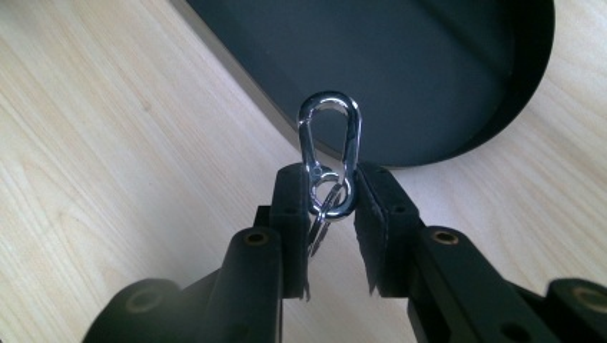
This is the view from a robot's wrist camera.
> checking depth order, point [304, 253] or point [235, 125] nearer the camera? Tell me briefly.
Should be point [304, 253].
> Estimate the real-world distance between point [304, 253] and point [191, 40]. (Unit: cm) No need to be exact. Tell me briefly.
approx 17 cm
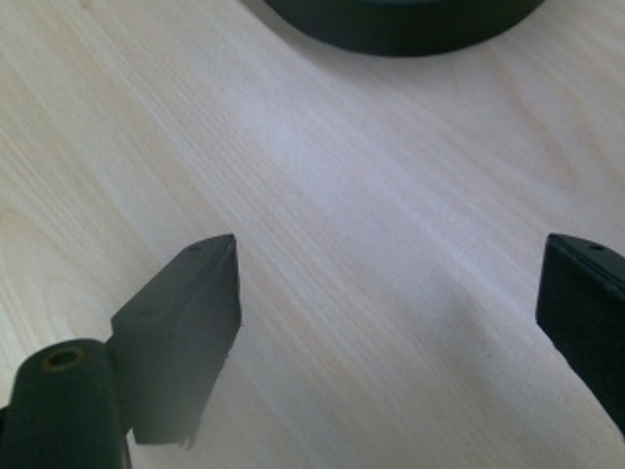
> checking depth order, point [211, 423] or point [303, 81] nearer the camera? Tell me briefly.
Should be point [211, 423].
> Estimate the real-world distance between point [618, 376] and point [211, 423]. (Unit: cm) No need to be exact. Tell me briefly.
approx 12 cm
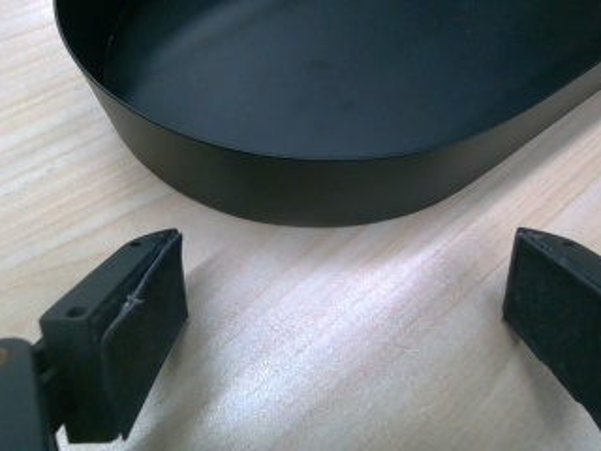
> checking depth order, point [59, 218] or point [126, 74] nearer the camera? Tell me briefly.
Should be point [59, 218].
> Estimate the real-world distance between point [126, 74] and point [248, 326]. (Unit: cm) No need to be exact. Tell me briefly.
approx 10 cm
